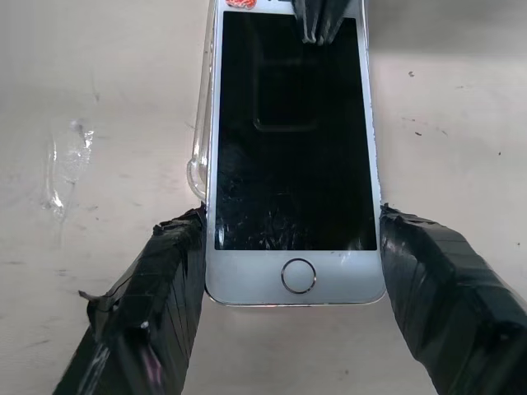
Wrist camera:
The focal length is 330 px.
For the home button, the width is 10 mm.
